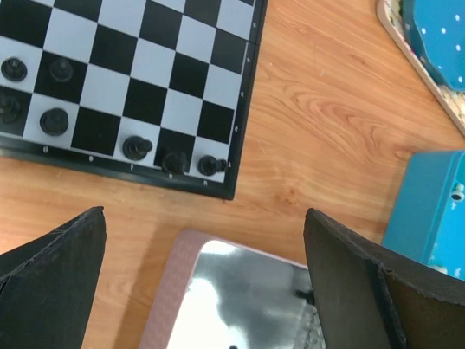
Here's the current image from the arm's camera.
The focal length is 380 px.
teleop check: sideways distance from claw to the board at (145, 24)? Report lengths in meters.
0.048 m to the left
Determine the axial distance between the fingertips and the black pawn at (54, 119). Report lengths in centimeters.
10.7 cm
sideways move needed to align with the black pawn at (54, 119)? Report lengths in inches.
4.1 in to the left
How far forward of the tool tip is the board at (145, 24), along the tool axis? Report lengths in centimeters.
19.3 cm
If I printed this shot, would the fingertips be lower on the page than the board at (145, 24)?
yes
